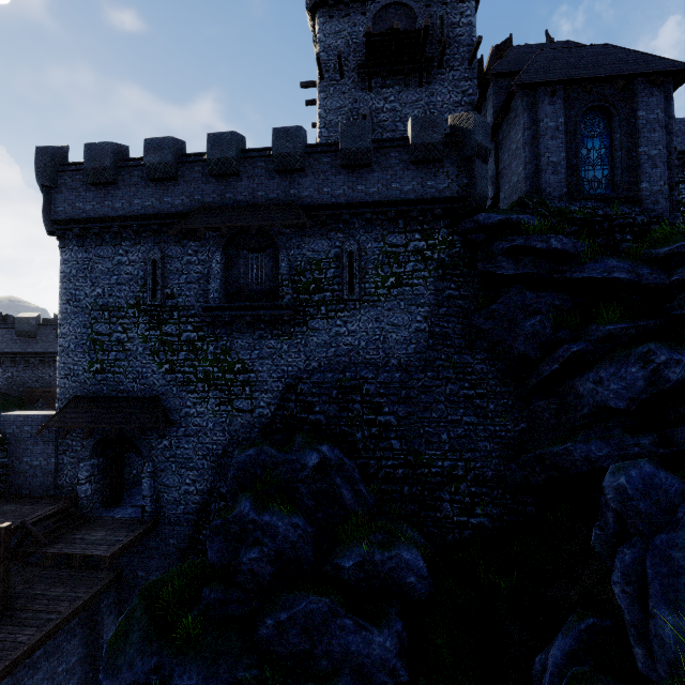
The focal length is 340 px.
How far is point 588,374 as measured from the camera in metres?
11.6

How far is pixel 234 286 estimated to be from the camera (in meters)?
16.2

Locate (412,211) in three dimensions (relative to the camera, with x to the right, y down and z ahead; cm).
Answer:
(303, -567, 1482)

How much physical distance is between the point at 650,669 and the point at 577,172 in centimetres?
1592

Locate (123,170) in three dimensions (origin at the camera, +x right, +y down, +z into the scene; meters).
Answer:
(-10.38, -8.15, 16.25)

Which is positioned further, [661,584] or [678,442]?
[678,442]

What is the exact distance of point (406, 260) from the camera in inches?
593

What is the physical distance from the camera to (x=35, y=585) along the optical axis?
574 inches

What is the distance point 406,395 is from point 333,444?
367 centimetres

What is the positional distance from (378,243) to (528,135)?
7.76 meters

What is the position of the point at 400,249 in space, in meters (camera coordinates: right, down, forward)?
(2.57, -4.09, 15.12)

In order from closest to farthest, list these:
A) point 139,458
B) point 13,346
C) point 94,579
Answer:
point 94,579
point 139,458
point 13,346

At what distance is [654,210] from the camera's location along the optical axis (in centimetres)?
1377

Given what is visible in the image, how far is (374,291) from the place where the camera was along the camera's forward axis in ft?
49.8

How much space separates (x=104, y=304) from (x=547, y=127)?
2142 cm

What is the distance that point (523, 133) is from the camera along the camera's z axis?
1467cm

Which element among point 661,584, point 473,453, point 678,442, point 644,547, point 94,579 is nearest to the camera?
point 661,584

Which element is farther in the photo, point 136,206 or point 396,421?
point 136,206

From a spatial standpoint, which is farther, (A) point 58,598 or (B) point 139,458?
(B) point 139,458

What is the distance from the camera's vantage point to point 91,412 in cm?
1587

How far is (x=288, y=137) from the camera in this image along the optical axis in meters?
14.9

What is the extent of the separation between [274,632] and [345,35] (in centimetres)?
3019

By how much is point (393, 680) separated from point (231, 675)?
456cm
